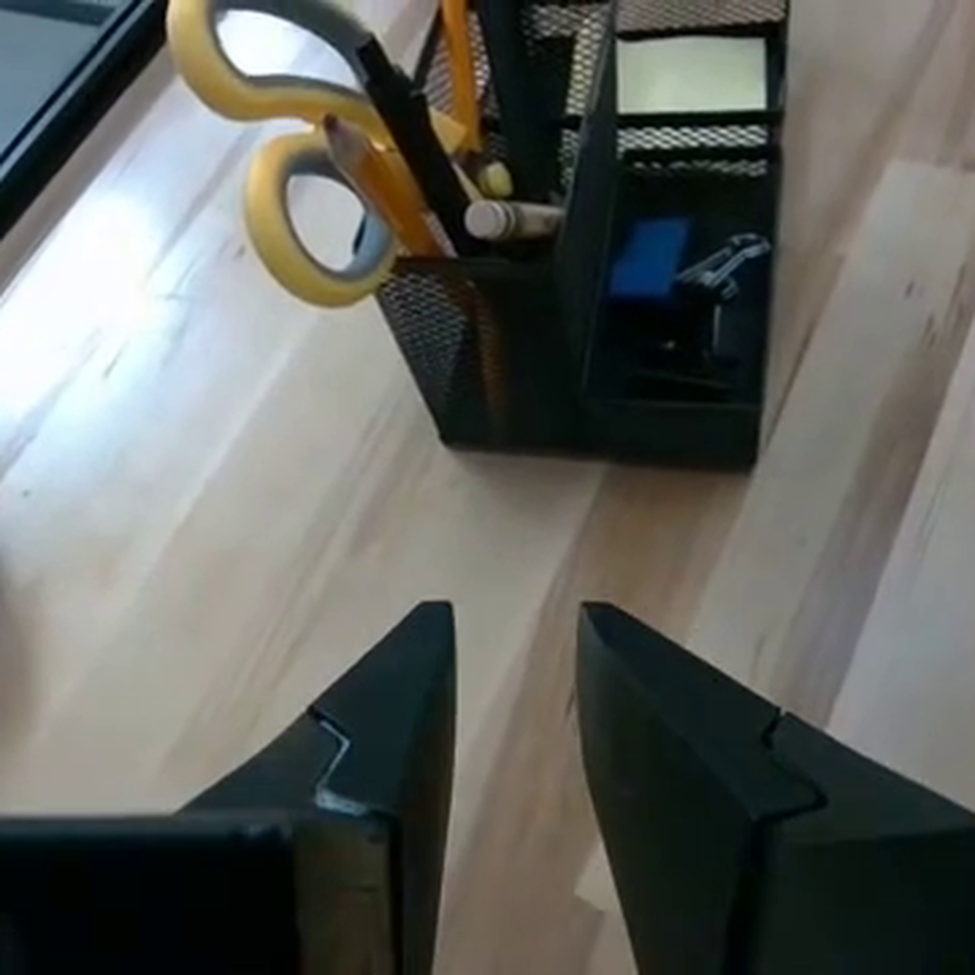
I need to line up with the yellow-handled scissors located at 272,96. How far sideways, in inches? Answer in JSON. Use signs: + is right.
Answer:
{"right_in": -1.9}
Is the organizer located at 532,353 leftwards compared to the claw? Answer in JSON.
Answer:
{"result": false}
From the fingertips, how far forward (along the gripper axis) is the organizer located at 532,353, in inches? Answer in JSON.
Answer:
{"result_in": 5.9}
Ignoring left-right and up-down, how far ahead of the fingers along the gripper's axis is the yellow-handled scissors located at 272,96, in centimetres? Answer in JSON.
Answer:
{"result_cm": 9.9}
